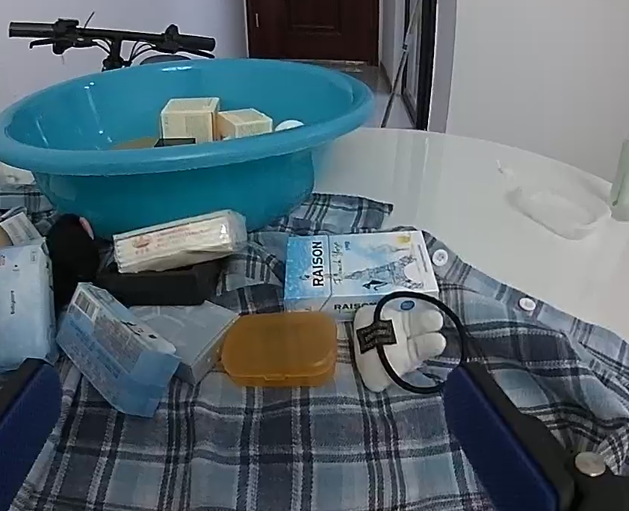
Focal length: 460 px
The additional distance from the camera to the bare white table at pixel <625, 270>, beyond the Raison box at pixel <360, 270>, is 7.8 cm.
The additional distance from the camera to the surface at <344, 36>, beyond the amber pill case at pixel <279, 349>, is 365.5 cm.
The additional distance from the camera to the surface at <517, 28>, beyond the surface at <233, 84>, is 84.5 cm.
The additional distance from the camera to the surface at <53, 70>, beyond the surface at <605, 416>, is 97.8 cm.
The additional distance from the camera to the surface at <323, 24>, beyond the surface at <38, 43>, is 311.3 cm.
